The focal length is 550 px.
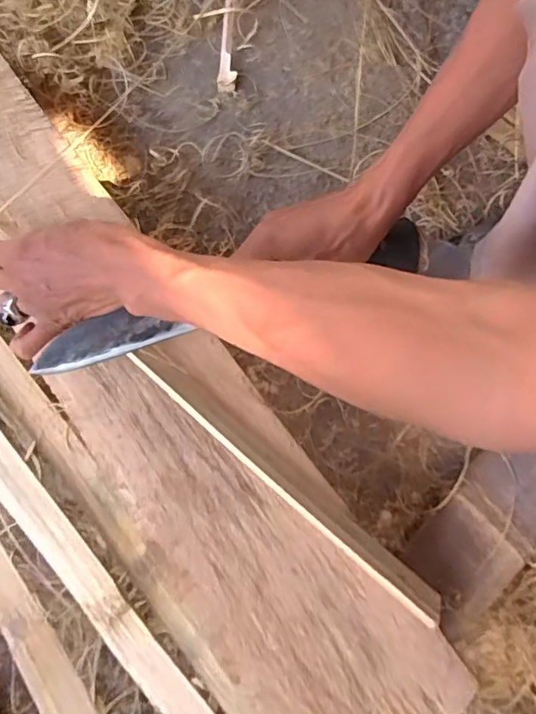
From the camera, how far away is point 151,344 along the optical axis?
1.425 ft

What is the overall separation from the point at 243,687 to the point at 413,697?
0.110m

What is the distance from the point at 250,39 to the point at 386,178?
326 mm

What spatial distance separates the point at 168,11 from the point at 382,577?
572 mm

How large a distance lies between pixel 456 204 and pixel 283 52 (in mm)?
263

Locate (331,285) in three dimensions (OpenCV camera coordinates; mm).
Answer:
(33, -44, 288)

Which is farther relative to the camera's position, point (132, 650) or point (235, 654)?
point (132, 650)

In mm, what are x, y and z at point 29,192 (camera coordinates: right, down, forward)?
(-212, -152, 458)

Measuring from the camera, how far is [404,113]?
0.562 meters

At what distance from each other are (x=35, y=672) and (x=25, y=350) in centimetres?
23.9

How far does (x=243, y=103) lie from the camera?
1.816ft

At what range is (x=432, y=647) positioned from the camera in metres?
0.445

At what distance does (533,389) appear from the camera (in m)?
0.219

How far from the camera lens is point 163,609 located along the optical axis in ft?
1.621

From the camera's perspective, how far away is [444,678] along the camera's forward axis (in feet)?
1.454

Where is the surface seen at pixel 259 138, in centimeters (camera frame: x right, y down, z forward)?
(-0.9, -24.6, 55.5)

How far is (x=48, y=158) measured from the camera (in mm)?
467

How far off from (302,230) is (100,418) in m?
0.211

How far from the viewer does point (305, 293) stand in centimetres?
28.8
